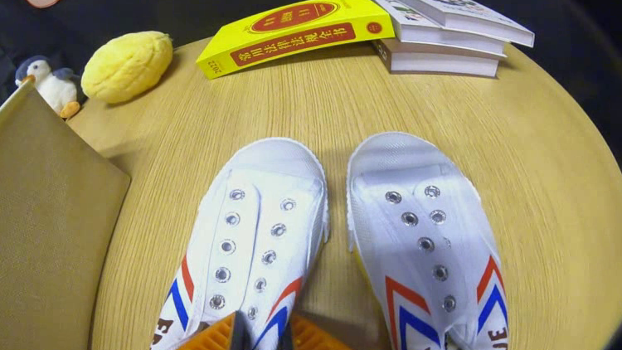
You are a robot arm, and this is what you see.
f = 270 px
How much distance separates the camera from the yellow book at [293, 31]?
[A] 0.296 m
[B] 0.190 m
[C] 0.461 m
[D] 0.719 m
[A] 0.296 m
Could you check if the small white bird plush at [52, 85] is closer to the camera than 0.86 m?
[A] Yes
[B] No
[A] Yes
